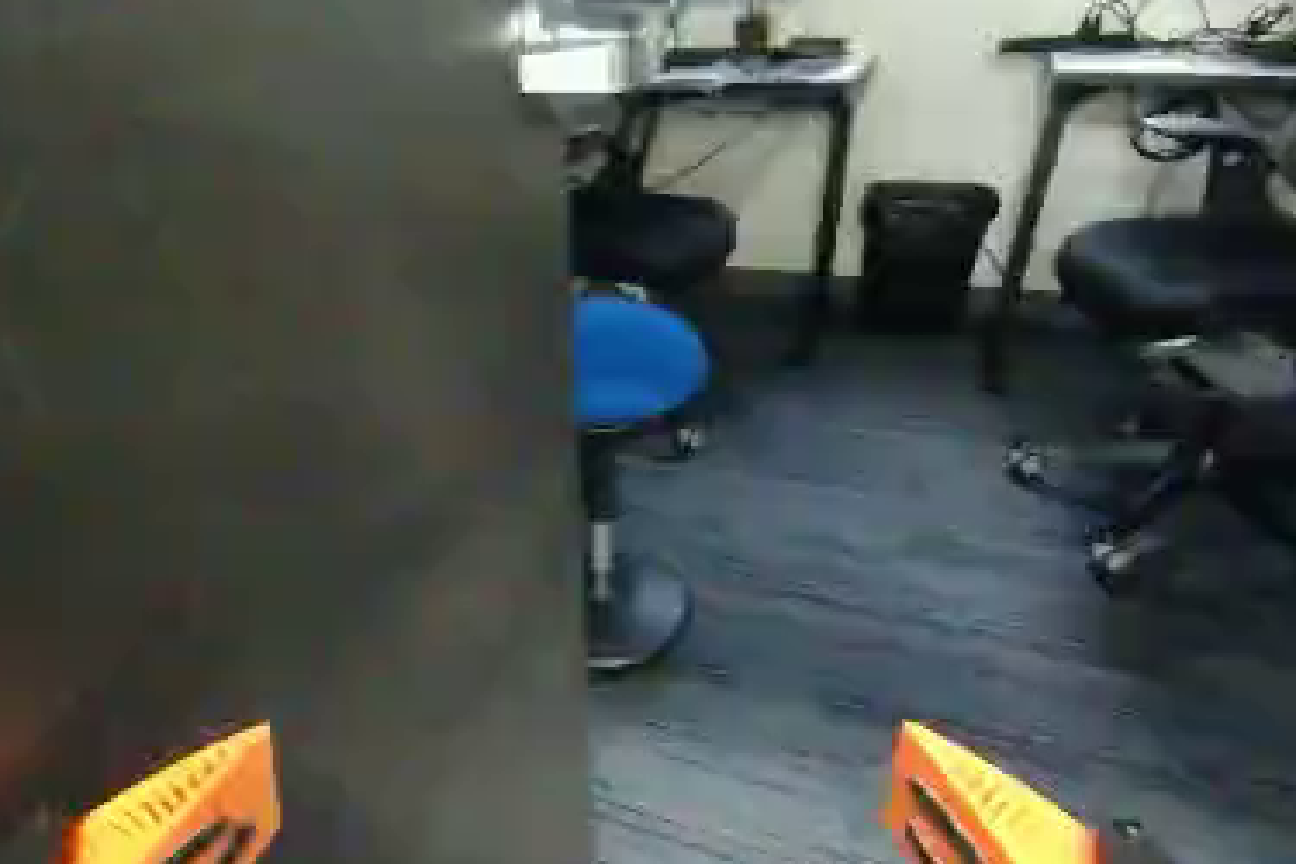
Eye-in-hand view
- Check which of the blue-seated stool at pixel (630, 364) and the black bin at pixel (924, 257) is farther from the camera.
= black bin
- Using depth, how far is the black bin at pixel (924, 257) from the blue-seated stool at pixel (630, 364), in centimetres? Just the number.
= 175.5
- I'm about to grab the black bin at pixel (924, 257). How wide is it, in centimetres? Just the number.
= 32.9
